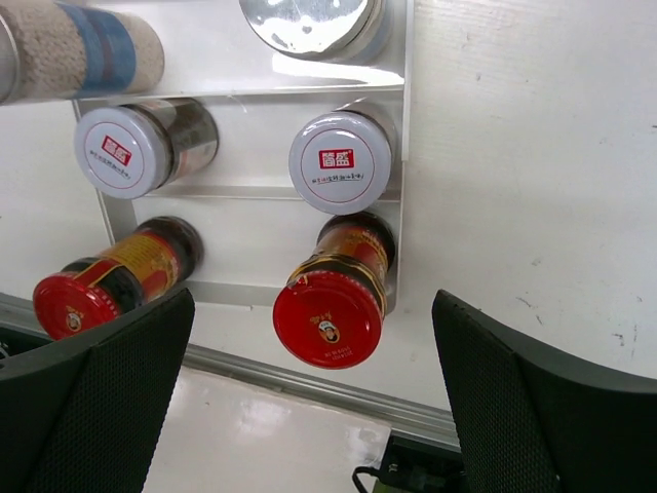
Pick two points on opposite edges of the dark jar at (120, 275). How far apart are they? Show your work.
True size ≈ 14.4 cm
Endpoints: (40, 321), (197, 233)
Size in the image = √((197 - 40)² + (321 - 233)²) = 180 px
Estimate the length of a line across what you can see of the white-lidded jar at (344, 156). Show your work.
True size ≈ 6.0 cm
Endpoints: (327, 114), (365, 208)
Size in the image = √((365 - 327)² + (208 - 114)²) = 101 px
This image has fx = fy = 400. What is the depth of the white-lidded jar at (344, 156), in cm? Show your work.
Depth = focal length × true size / size in the image = 400 × 6.0 / 101 = 23.8 cm
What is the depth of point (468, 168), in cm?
31.9
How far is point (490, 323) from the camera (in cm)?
10.8
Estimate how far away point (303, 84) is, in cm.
31.6
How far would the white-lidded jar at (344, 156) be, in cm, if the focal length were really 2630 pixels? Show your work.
Depth = focal length × true size / size in the image = 2630 × 6.0 / 101 = 156.2 cm
